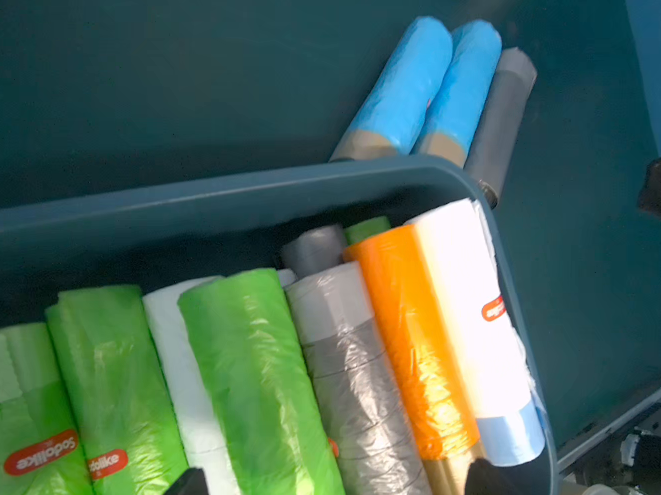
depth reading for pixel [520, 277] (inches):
13.3
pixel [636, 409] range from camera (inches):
15.2
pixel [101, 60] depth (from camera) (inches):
8.2
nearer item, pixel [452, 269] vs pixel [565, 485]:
pixel [452, 269]
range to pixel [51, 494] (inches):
5.0
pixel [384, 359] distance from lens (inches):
6.4
